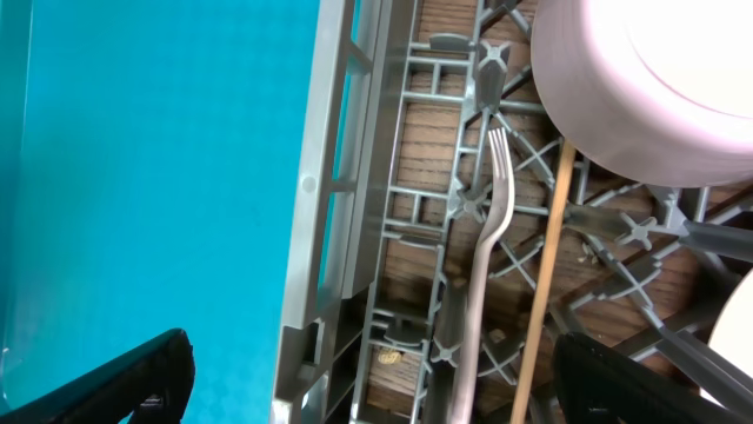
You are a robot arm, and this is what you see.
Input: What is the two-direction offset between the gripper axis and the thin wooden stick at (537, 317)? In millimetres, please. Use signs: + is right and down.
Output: [80, 54]
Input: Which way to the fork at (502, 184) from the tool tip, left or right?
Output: right
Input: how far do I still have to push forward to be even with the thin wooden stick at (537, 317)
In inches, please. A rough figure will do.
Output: 3
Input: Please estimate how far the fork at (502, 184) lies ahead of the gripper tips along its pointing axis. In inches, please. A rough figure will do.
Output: 4
